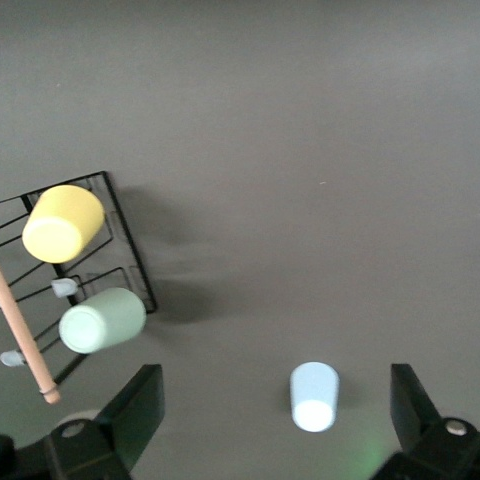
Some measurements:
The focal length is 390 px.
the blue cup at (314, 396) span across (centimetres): 7.2
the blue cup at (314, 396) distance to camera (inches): 22.3
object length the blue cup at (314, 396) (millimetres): 105
